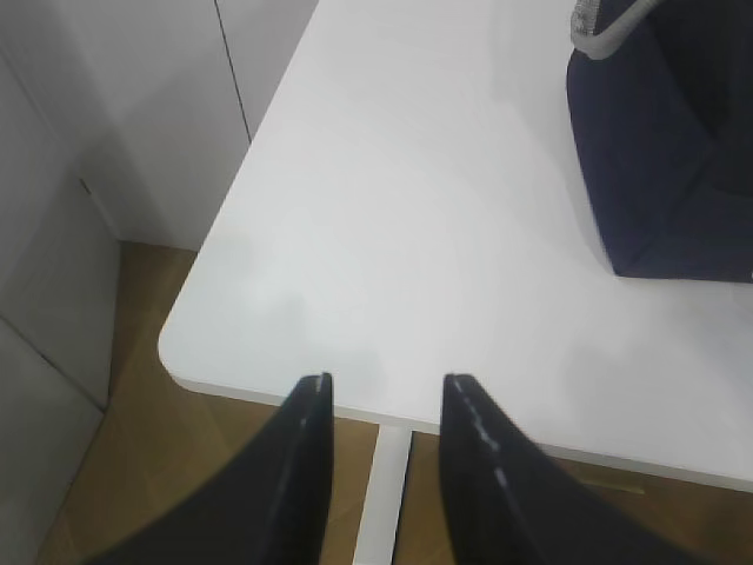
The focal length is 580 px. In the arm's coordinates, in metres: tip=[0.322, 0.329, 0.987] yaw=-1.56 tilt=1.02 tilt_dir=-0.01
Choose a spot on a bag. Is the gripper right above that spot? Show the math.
Bag: at (671, 154)
Going straight down, the gripper lands: below the image
Error right in the image ~ 0.156 m
Error up in the image ~ 0.190 m
Image right, in the arm's axes = (cos(yaw), sin(yaw)) = (cos(-1.56), sin(-1.56)) = (0.011, -1.000)
Image up, in the arm's axes = (-sin(yaw), cos(yaw)) = (1.000, 0.011)
Move = error right * image right + error up * image up = 0.156 * (0.011, -1.000) + 0.190 * (1.000, 0.011) = (0.192, -0.154) m
Target = tip + move = (0.322, 0.329) + (0.192, -0.154) = (0.514, 0.175) m
Length of the move = sqrt(0.192**2 + (-0.154)**2) = 0.246 m
Lined up (within 0.02 m)? 0.246 >= 0.02, so no
